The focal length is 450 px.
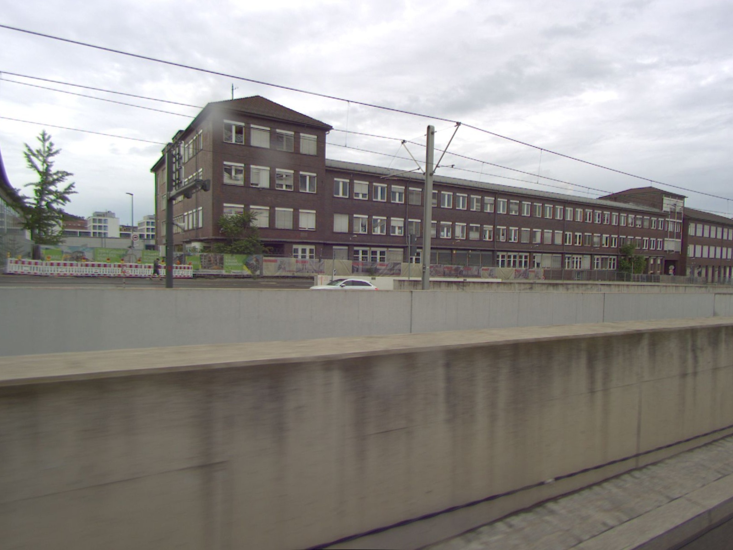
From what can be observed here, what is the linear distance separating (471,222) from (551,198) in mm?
17930

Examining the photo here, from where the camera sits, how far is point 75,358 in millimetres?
9292

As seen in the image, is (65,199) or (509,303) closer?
(509,303)

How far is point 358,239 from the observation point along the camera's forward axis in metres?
52.7

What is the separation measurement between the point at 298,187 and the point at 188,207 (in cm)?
1319

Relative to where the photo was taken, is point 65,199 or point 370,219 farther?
point 370,219

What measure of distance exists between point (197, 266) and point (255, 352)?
30280 mm

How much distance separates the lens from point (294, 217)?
1856 inches

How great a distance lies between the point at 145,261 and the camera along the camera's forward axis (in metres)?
35.2

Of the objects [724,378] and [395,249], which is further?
[395,249]

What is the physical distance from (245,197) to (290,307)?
34737mm

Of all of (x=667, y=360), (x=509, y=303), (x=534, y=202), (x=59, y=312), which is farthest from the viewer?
(x=534, y=202)

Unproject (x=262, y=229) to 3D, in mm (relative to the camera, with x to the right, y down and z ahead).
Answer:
(-10515, -4405, 45237)

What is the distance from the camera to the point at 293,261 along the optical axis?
43978 millimetres

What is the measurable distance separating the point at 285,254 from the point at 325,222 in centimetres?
646

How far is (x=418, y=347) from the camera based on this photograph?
47.1 ft

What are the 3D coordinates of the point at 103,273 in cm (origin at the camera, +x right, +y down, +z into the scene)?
(-1991, -13, 3344)

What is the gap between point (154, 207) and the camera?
72833 mm

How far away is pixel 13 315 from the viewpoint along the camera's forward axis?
8.68 metres

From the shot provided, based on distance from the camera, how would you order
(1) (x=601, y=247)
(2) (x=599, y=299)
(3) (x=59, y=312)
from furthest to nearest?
1. (1) (x=601, y=247)
2. (2) (x=599, y=299)
3. (3) (x=59, y=312)

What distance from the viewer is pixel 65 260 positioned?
32.0m

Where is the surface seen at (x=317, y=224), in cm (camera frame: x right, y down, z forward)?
(-538, -521, 4871)

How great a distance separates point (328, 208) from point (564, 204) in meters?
43.9
